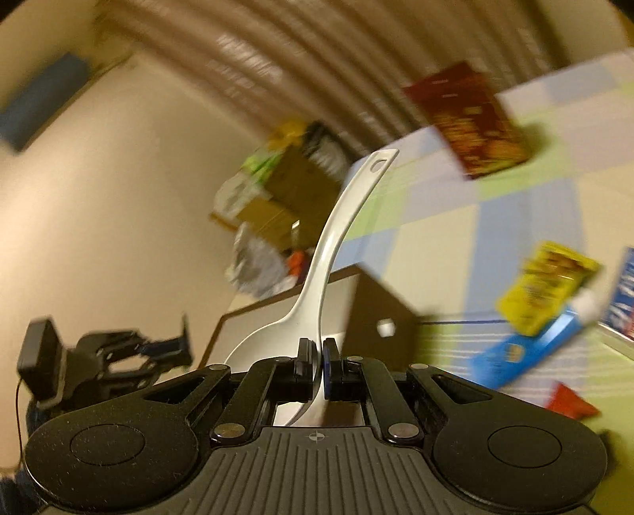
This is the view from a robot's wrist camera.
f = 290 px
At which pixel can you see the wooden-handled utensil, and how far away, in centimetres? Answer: Not in this picture
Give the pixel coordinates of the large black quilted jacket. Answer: Not found
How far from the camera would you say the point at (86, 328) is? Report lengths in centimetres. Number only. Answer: 126
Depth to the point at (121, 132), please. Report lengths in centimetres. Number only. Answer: 147
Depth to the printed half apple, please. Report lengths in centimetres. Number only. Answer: Not in this picture
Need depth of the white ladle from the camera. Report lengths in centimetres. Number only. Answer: 15
